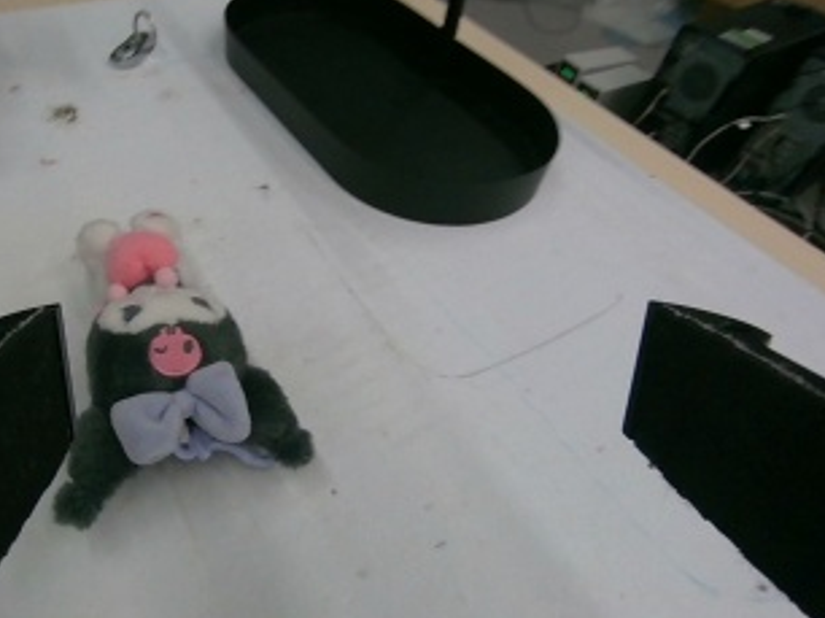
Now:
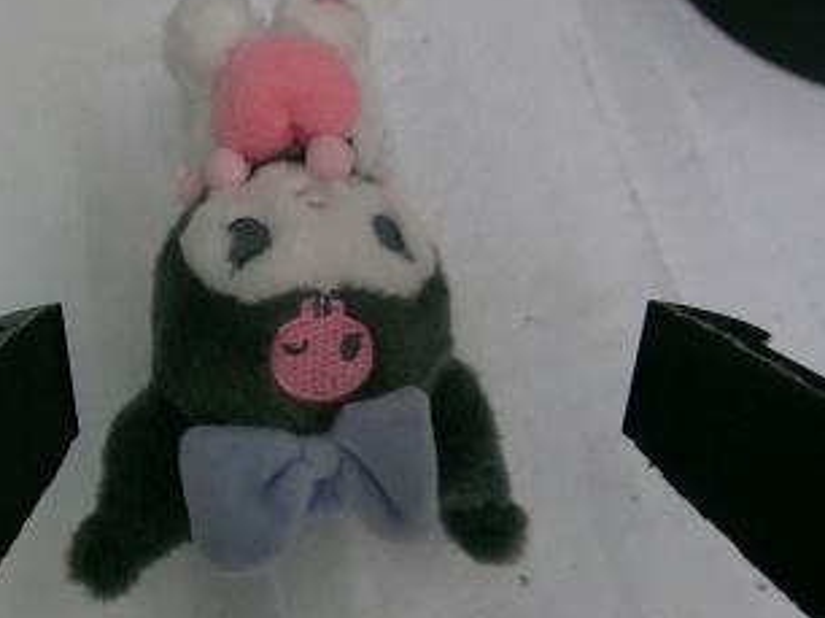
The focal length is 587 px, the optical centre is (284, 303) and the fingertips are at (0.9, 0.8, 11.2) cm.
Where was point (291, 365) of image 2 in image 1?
[160, 358]
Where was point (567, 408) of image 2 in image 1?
[337, 398]
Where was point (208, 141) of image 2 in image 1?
[106, 283]
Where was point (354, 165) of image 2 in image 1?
[179, 280]
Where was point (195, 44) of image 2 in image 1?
[93, 243]
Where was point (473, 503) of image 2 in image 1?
[277, 430]
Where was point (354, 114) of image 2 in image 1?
[174, 258]
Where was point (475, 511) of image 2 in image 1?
[281, 435]
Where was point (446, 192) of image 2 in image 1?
[247, 307]
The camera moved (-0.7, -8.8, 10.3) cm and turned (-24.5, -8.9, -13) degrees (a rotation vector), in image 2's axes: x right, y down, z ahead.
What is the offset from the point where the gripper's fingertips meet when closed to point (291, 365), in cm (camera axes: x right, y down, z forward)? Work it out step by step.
Match in image 1: (160, 358)
Lens distortion: small
With the camera's turn undone = (160, 358) rotated by (24.5, 8.9, 13) degrees = (269, 82)
Disparity in y = 82 - 365 = -283 px
Pixels from centre = 82 - 303 = -221 px
Depth = (focal length · move down - pixels from centre · move ahead) / disparity = (587 · (-8.8) - (-221) · 10.3) / (-283) = (-5165.6 - (-2276.3)) / (-283) = -2889.3 / (-283) = 10.2 cm
Right of the camera = (x - centre x) · depth / focal length = (291 - 284) · 10.2 / 587 = 0.1 cm
Down from the camera = (y - centre y) · depth / focal length = (365 - 303) · 10.2 / 587 = 1.1 cm
From the fingertips = (right, down, depth) - fingertips = (0.1, 1.1, 10.2) - (0.9, 0.8, 11.2) = (-0.8, 0.3, -1.0) cm
Is that point where the fingertips would close? yes
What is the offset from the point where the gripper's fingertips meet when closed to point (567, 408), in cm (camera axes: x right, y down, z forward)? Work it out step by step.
Match in image 1: (337, 398)
Lens distortion: small
With the camera's turn undone = (337, 398) rotated by (24.5, 8.9, 13) degrees = (439, 164)
Disparity in y = 164 - 408 = -244 px
Pixels from centre = 164 - 303 = -139 px
Depth = (focal length · move down - pixels from centre · move ahead) / disparity = (587 · (-8.8) - (-139) · 10.3) / (-244) = (-5165.6 - (-1431.7)) / (-244) = -3733.9 / (-244) = 15.3 cm
Right of the camera = (x - centre x) · depth / focal length = (567 - 284) · 15.3 / 587 = 7.4 cm
Down from the camera = (y - centre y) · depth / focal length = (408 - 303) · 15.3 / 587 = 2.7 cm
From the fingertips = (right, down, depth) - fingertips = (7.4, 2.7, 15.3) - (0.9, 0.8, 11.2) = (6.5, 1.9, 4.1) cm
Is that point where the fingertips would close? no
